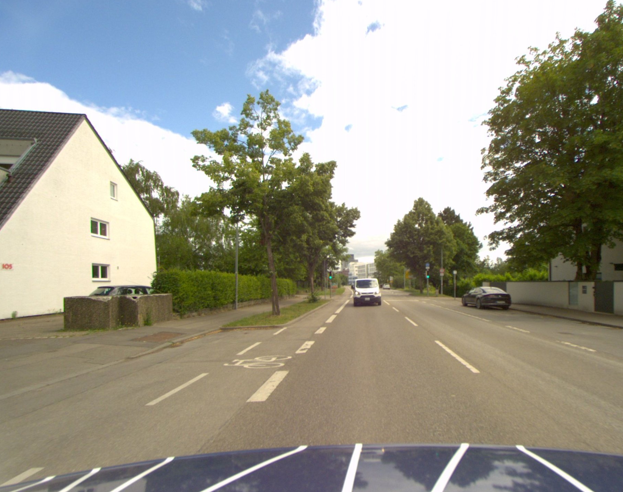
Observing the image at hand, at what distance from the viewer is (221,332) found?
478 inches

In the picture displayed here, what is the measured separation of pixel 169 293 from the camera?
13.6 meters

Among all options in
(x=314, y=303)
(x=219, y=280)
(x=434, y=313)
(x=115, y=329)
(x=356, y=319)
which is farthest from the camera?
(x=314, y=303)

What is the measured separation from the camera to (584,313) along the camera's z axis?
1410 centimetres

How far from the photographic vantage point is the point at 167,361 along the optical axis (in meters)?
7.88

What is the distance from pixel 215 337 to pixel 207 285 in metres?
5.70

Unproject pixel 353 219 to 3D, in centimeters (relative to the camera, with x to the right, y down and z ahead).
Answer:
(390, -226, 2819)

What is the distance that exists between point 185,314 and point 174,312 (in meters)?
0.69

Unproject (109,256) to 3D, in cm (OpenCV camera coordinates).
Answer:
(-1279, 90, 2277)

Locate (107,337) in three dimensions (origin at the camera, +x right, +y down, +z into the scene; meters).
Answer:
(-6.19, 2.89, 10.55)

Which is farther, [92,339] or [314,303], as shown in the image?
[314,303]

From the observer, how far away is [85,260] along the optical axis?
2062cm

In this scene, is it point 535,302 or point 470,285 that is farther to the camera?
point 470,285

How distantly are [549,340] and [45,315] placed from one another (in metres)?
22.1

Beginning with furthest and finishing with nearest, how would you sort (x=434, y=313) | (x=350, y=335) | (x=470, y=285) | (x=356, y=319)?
(x=470, y=285) → (x=434, y=313) → (x=356, y=319) → (x=350, y=335)

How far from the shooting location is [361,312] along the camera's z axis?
17363 mm

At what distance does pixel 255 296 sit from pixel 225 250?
53.5ft

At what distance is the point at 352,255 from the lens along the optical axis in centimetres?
5830

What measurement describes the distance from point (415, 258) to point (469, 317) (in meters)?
29.1

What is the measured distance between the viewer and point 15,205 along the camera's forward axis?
16654mm

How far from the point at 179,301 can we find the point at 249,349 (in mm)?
6605

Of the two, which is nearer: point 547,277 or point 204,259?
point 547,277

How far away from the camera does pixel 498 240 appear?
1767 centimetres
